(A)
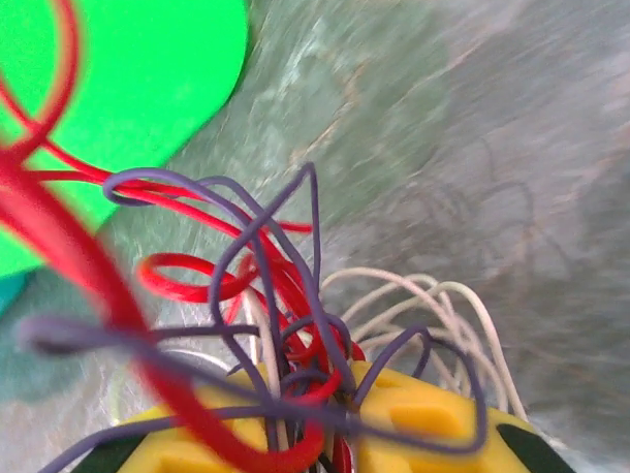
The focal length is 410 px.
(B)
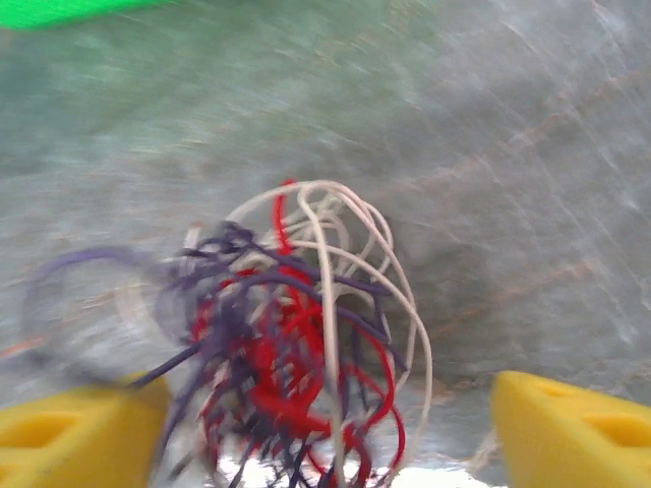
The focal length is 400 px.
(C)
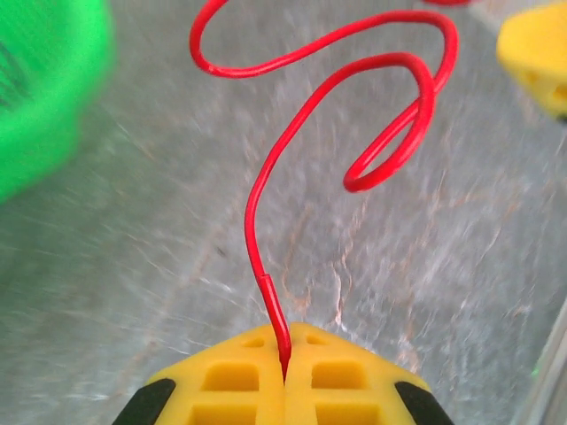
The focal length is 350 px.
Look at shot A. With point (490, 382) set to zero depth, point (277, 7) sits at 0.034 metres.
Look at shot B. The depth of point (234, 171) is 0.169 metres.
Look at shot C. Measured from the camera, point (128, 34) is 0.253 metres away.
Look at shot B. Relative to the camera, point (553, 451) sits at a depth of 0.070 metres.
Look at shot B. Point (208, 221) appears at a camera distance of 0.170 metres.
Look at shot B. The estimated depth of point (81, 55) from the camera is 0.198 metres.
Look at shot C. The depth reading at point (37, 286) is 0.196 metres.
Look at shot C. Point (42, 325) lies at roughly 0.191 metres from the camera.
